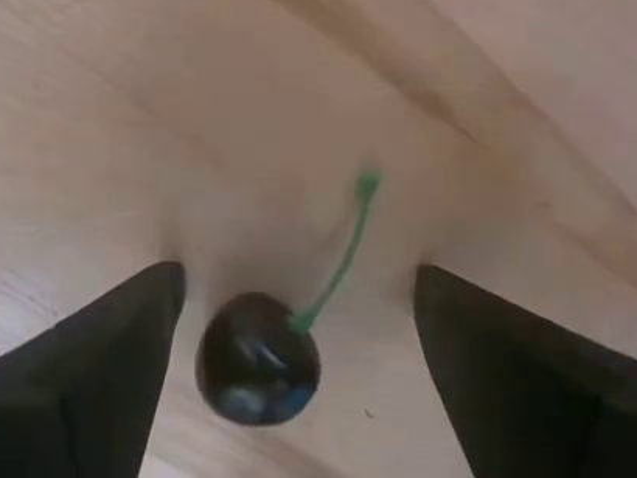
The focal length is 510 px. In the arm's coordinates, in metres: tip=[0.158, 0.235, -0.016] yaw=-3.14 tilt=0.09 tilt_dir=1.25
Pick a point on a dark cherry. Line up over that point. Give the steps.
Dark cherry: at (257, 359)
Spot straight below the gripper: (303, 281)
Error right in the picture: about -0.010 m
Error up in the picture: about -0.007 m
Picture right, in the arm's axes = (cos(yaw), sin(yaw)) = (cos(-3.14), sin(-3.14)) = (-1.000, -0.002)
Picture up, in the arm's axes = (-sin(yaw), cos(yaw)) = (0.002, -1.000)
Move = error right * picture right + error up * picture up = -0.010 * (-1.000, -0.002) + (-0.007) * (0.002, -1.000) = (0.010, 0.007) m
Goal = tip + move = (0.158, 0.235) + (0.010, 0.007) = (0.168, 0.242) m
Length of the move = sqrt(0.010^2 + 0.007^2) = 0.012 m
Lined up to begin with (within 0.02 m)? 0.012 < 0.02, so yes
